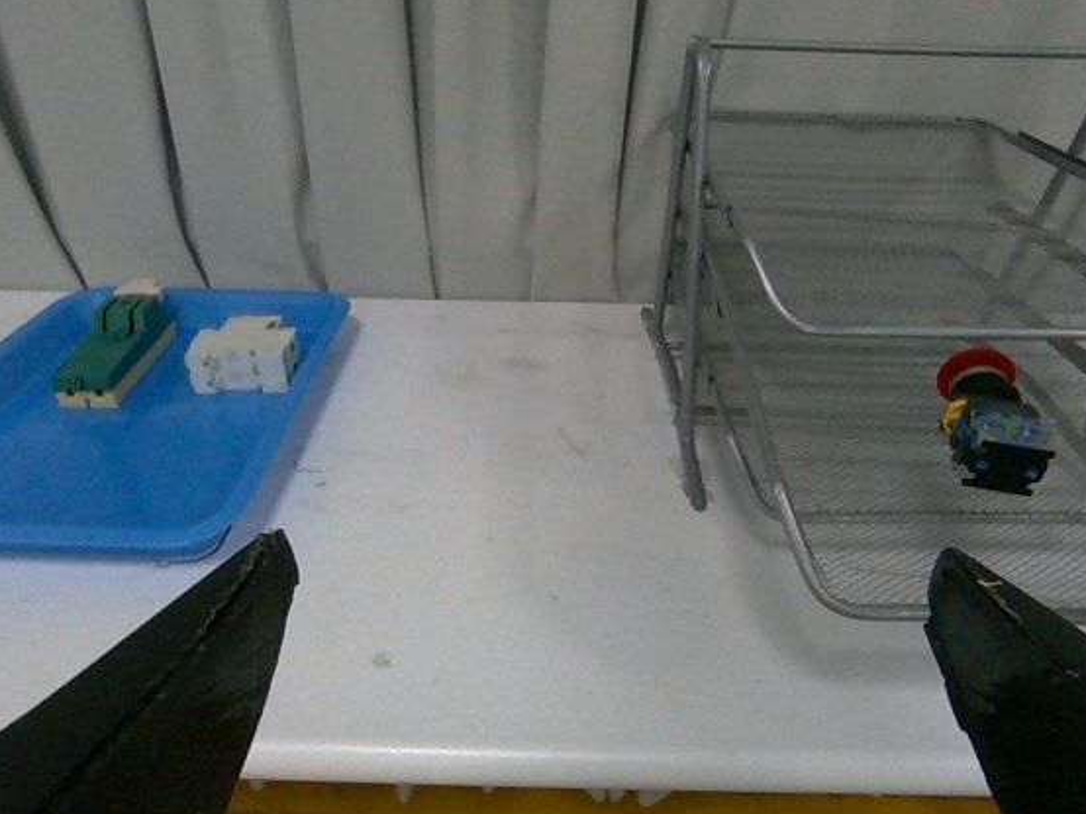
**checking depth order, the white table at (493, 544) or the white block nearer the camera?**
The white table

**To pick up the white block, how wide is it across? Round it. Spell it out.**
Eight centimetres

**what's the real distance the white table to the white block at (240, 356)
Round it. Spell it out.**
Twenty-six centimetres

